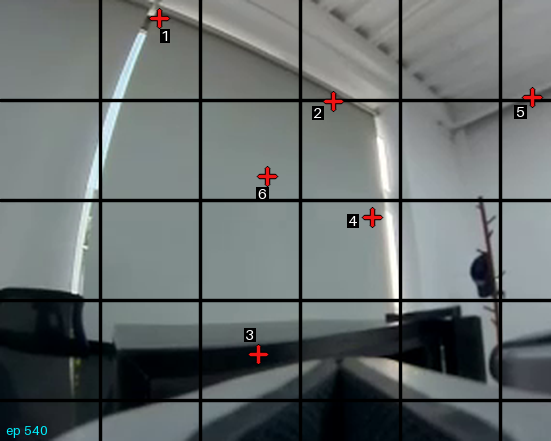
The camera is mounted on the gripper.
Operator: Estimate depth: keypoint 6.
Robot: roughly 1.51 m
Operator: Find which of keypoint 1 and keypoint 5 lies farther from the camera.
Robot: keypoint 5
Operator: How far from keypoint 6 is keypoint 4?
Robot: roughly 0.78 m
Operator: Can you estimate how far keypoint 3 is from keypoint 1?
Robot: roughly 1.78 m
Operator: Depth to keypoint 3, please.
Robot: roughly 0.23 m
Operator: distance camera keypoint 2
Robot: roughly 1.93 m
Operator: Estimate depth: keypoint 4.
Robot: roughly 1.85 m
